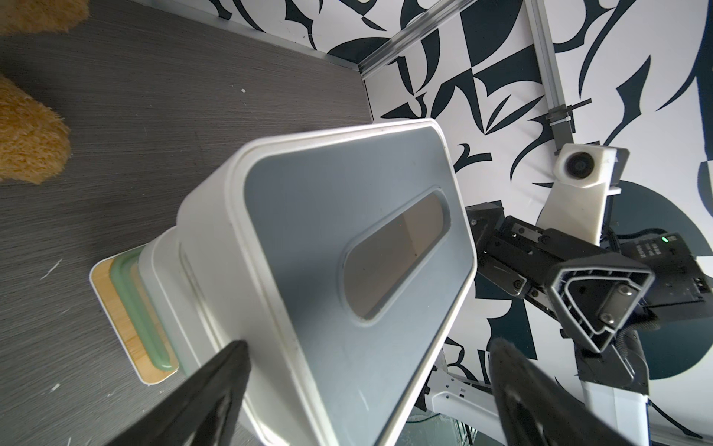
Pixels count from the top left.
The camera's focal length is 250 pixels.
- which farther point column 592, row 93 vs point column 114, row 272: Point column 592, row 93.
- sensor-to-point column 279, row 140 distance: 9 cm.
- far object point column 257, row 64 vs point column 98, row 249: Point column 257, row 64.
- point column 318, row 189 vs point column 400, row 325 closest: Point column 318, row 189.
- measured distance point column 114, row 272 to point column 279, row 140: 27 cm.
